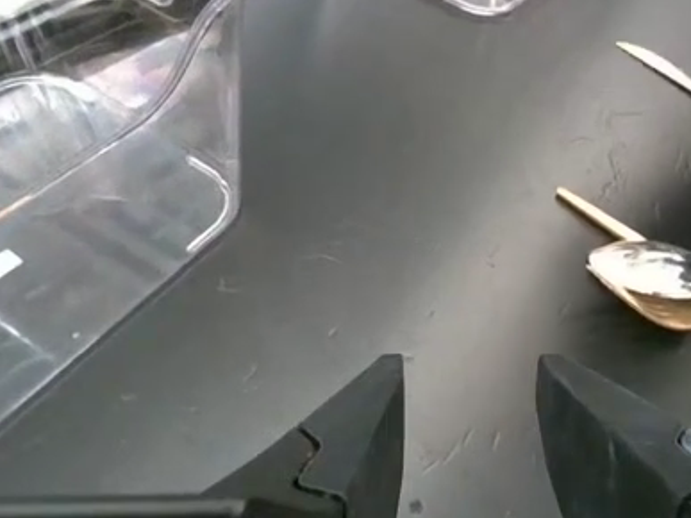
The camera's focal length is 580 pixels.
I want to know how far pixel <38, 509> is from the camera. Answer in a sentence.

From where the picture was taken, pixel <38, 509> is about 3.7 centimetres away.

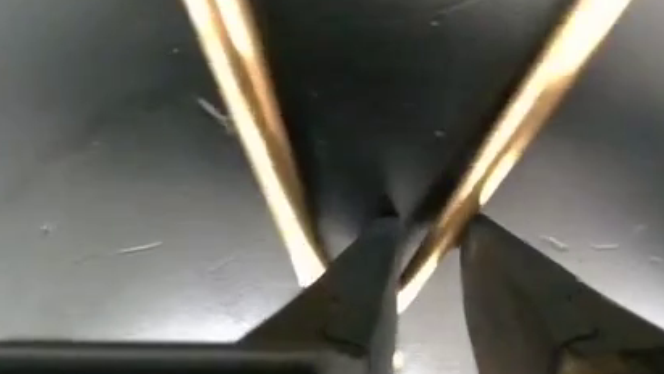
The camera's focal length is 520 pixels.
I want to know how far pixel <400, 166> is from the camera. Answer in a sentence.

From where the picture was taken, pixel <400, 166> is about 9.7 centimetres away.

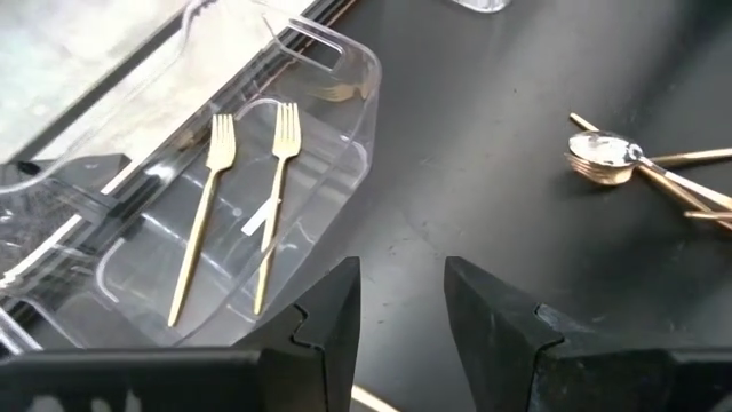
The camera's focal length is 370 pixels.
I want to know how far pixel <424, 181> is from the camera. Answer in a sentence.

From where the picture was taken, pixel <424, 181> is about 32.7 centimetres away.

